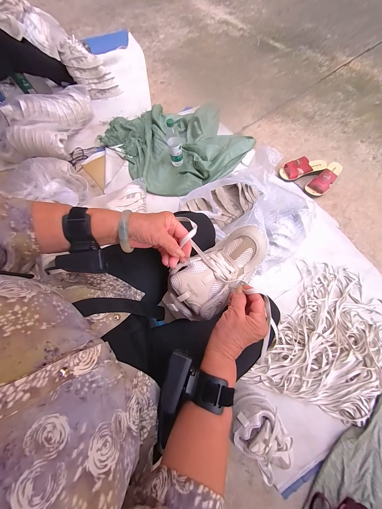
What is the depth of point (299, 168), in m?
0.88
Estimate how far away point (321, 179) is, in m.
0.86
